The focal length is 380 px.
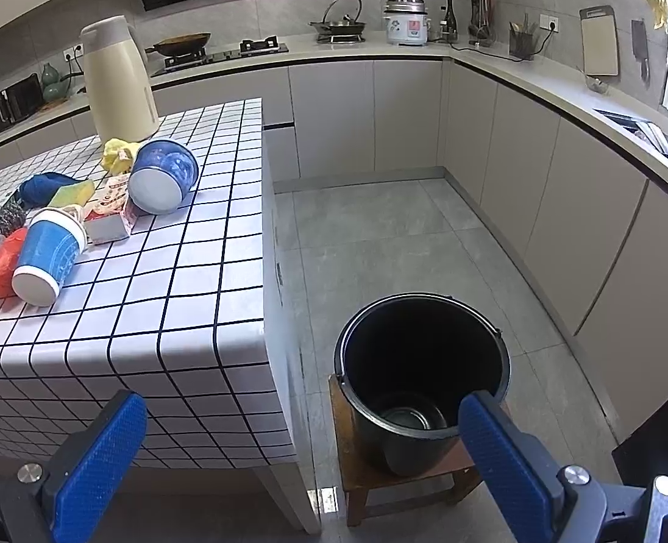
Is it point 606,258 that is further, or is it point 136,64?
point 606,258

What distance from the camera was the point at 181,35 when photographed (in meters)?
1.832

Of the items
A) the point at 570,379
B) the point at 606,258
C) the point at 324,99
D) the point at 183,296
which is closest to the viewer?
the point at 183,296

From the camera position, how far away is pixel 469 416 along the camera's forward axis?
102mm

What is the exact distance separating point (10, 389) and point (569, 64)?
7.583 ft

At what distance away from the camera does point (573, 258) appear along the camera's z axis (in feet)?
3.763

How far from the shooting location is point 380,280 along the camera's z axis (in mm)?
1570

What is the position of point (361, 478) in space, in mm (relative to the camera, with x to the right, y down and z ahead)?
(55, 358, 579)

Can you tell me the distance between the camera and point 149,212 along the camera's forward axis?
1.297 ft

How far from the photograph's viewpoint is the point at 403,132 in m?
1.983

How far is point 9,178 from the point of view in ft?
1.991

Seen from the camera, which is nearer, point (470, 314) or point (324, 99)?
point (470, 314)

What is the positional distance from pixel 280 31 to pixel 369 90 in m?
0.762

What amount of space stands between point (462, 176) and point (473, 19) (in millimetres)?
1152

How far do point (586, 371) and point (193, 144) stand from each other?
4.676 feet

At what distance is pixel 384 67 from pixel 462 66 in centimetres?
39.8

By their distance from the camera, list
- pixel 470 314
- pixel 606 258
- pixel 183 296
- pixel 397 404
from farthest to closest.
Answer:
pixel 606 258 → pixel 397 404 → pixel 470 314 → pixel 183 296

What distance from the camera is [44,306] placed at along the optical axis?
28.8cm

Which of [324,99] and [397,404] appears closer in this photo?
[397,404]

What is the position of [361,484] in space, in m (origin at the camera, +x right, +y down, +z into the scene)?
(0.053, 0.366, 0.572)

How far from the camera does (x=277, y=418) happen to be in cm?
32.7

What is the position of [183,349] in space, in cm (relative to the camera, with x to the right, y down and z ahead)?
(-11.1, 5.8, 25.7)

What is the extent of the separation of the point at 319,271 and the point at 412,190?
86.2 centimetres
